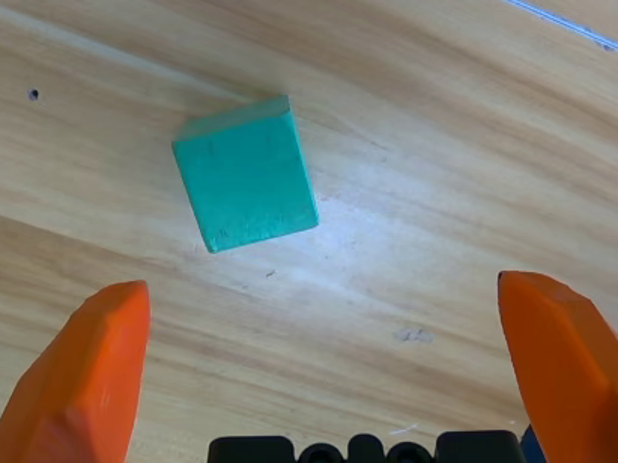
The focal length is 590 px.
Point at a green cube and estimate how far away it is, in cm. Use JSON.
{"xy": [238, 157], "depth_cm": 19.2}
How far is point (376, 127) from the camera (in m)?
0.230
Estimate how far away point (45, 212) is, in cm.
24.0
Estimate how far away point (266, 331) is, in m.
0.265
